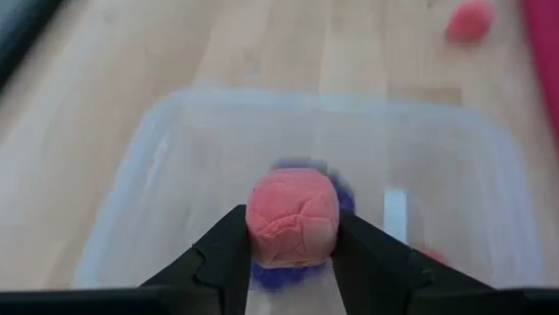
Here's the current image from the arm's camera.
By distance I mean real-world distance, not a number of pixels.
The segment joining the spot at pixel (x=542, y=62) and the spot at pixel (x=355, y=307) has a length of 23.8 centimeters.
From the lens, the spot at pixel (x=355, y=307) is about 8.5 centimeters away.
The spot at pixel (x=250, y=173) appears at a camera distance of 20.5 centimeters.
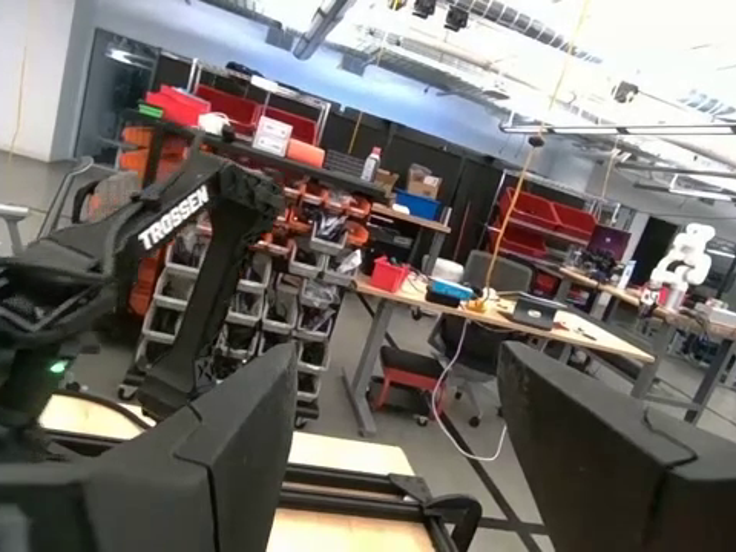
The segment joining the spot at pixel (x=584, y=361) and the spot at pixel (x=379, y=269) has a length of 223.7 centimeters.
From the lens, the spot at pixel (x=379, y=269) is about 239.8 centimeters away.
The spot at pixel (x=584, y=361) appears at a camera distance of 381.5 centimeters.
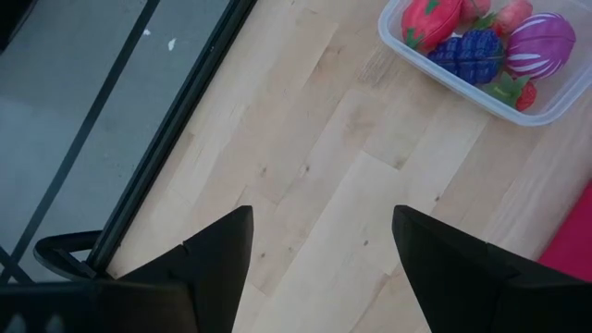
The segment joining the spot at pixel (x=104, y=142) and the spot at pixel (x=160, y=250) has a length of 140.1 centimeters.
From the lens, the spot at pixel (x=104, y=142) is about 150.2 centimeters away.
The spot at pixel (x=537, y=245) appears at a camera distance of 27.5 centimeters.
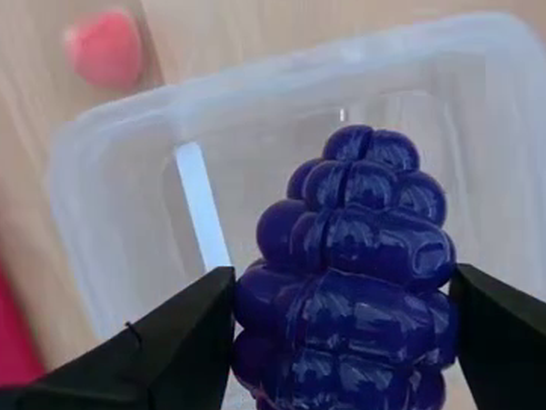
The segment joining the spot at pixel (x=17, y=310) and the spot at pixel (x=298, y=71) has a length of 17.5 centimeters.
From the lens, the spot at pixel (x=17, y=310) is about 23.4 centimeters away.
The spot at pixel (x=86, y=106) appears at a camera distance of 21.5 centimeters.
